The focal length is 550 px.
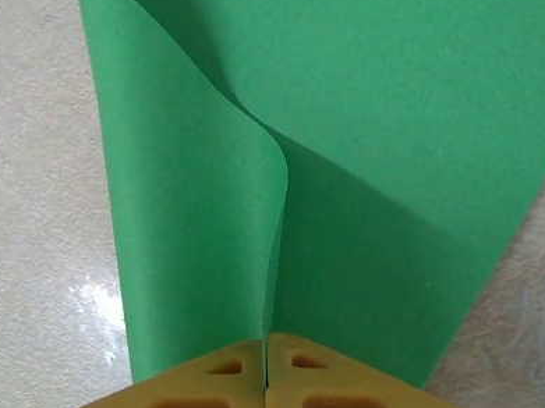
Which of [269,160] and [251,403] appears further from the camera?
[269,160]

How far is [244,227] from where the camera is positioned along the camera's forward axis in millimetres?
97

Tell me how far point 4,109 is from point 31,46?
0.051 feet

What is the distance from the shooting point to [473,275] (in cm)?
8.9

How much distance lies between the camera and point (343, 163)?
92 mm

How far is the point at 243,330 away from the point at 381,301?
2.5 cm

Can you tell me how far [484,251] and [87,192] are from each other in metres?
0.08

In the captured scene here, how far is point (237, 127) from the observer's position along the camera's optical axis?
0.10 meters

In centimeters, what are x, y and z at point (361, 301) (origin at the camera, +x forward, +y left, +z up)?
(9.3, -1.5, -1.6)

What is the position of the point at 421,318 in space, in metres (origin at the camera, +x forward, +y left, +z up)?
(0.091, -0.024, -0.018)

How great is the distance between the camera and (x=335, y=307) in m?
0.09

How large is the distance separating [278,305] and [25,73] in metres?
0.08

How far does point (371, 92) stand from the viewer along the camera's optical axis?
0.09m

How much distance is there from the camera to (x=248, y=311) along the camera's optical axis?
0.10m

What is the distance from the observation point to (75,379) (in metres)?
0.11
